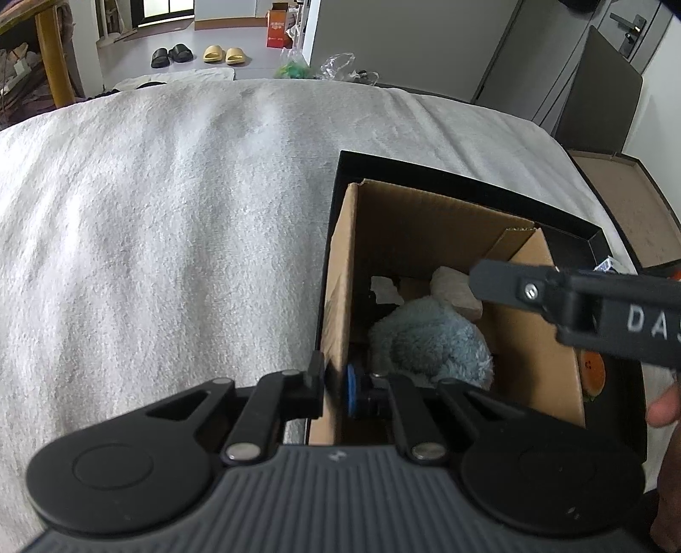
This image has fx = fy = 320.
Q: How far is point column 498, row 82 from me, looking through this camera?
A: About 1.182 m.
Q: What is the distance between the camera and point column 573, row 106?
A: About 0.510 m.
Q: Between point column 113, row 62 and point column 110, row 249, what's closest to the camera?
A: Point column 110, row 249.
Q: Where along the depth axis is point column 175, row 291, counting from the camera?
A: About 0.231 m.
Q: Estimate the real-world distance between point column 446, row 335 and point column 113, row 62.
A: About 2.402 m.
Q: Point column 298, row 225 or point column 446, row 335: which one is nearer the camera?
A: Point column 446, row 335.
